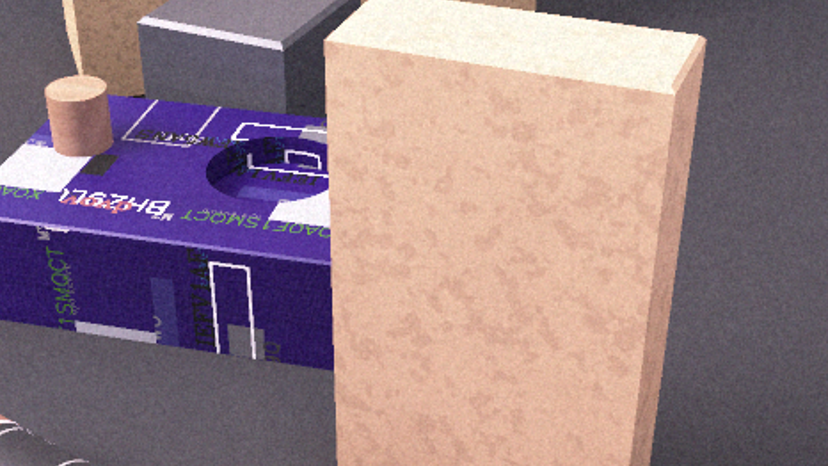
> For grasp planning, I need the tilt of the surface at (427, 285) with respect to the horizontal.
Roughly 90°
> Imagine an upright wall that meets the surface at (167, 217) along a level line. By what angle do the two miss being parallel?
Roughly 90°
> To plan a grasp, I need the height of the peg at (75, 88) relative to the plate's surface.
Roughly 12 mm
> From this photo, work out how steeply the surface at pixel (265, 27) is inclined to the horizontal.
Roughly 0°
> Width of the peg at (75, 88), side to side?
Roughly 12 mm
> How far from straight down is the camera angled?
Roughly 59°
